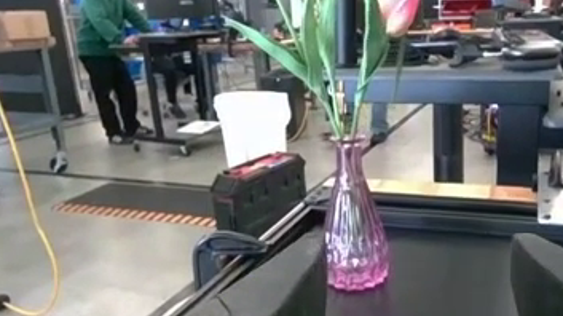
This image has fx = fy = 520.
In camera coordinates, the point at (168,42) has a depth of 419.4 centimeters.
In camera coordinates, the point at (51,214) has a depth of 322.8 centimeters.
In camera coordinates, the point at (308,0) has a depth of 42.5 centimeters.
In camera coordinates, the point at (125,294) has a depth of 223.5 centimeters.
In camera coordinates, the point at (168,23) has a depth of 425.7 centimeters.
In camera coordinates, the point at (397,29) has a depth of 38.3 centimeters.
